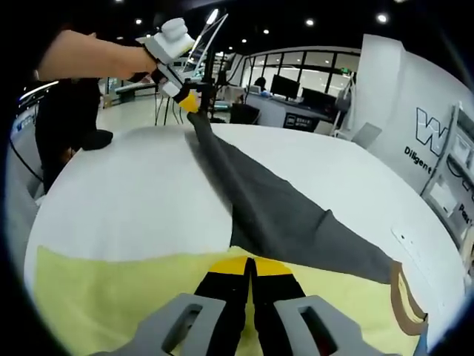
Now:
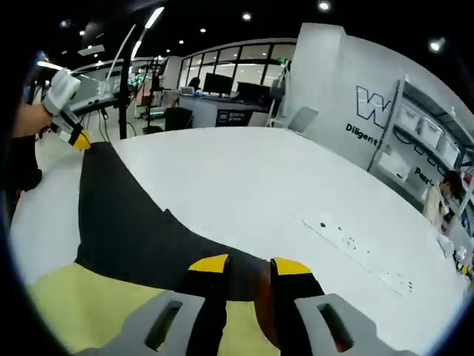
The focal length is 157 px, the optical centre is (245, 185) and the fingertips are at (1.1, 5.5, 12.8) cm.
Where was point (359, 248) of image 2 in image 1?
[422, 262]
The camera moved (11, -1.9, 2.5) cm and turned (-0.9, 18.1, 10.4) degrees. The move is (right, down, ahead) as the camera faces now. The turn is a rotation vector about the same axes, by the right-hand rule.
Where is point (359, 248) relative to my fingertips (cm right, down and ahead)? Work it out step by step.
In image 1: (422, 262)
Lens distortion: too large to triangulate
Estimated depth ≈ 18.3 cm
Right of the camera ≈ 17.9 cm
Down from the camera ≈ 9.7 cm
From the fingertips = (right, down, depth) - fingertips = (17.9, 9.7, 18.3) - (1.1, 5.5, 12.8) = (16.8, 4.2, 5.5) cm
If I closed now, would that point be between the fingertips? no
